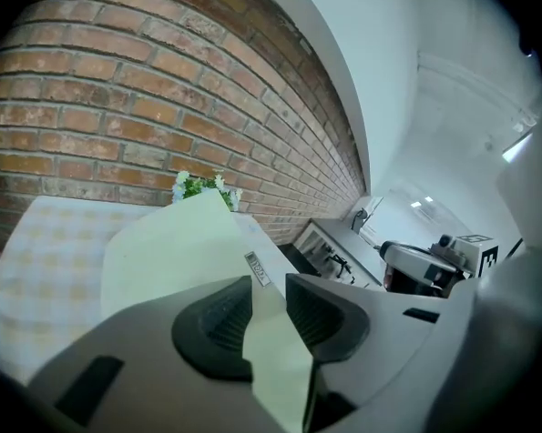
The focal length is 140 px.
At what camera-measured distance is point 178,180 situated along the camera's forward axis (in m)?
0.276

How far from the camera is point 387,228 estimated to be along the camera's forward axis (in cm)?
289.9

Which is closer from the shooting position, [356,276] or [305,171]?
[305,171]

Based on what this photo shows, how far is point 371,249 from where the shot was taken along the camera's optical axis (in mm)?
1562

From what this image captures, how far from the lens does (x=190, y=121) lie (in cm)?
27.0

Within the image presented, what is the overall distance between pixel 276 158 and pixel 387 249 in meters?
0.497

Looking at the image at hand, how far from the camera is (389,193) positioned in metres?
2.787

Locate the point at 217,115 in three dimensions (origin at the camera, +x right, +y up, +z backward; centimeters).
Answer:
(-14.2, 26.9, -30.0)

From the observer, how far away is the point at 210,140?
335 millimetres

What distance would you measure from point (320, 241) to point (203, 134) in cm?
226.3

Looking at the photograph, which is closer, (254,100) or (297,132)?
(254,100)

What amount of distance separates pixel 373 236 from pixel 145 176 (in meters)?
4.167

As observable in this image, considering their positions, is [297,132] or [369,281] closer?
[297,132]

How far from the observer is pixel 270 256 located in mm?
478

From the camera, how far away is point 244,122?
0.359m

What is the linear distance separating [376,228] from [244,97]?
3956 mm

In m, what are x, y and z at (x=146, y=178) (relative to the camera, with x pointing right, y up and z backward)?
(-0.333, 0.099, -0.281)

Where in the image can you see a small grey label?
(256,269)
